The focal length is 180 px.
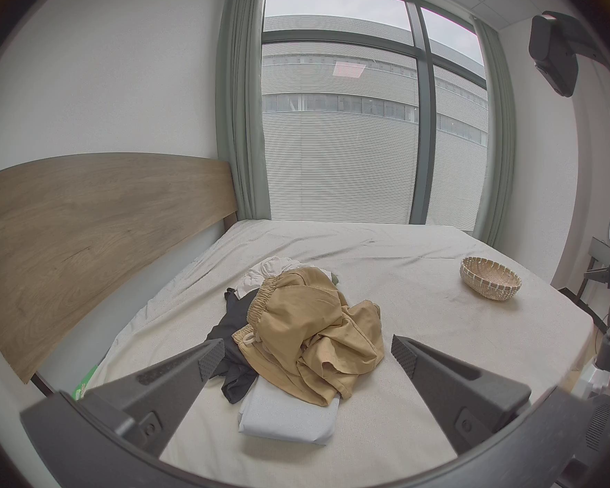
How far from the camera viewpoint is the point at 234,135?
3.792 ft

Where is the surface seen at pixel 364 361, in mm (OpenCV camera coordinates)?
(114, 223, 291)

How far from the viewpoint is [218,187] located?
42.81 inches

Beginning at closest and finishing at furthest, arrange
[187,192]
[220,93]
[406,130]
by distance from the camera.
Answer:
[187,192] < [220,93] < [406,130]

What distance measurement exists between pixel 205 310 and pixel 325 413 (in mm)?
420

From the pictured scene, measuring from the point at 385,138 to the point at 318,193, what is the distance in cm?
76.0

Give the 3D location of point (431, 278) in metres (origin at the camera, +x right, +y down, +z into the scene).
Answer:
(0.509, 0.137, 0.622)

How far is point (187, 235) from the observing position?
0.751 m

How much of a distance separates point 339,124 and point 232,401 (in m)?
1.682

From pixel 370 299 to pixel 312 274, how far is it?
267mm

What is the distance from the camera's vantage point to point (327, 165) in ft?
4.602

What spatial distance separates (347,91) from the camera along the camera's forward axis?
1185 millimetres

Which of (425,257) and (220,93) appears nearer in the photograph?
(425,257)

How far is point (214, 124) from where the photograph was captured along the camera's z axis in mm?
1104

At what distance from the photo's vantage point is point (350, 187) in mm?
1464

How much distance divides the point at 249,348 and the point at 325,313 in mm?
167

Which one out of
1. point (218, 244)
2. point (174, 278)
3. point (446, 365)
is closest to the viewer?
point (446, 365)

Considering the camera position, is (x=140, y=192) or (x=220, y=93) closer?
(x=140, y=192)

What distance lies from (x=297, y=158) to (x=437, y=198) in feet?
4.246

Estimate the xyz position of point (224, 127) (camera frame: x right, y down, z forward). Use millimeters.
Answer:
(-600, -878, 1137)

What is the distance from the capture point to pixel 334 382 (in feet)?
0.843

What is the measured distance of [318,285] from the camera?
1.285 ft

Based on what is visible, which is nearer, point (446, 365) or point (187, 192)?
point (446, 365)
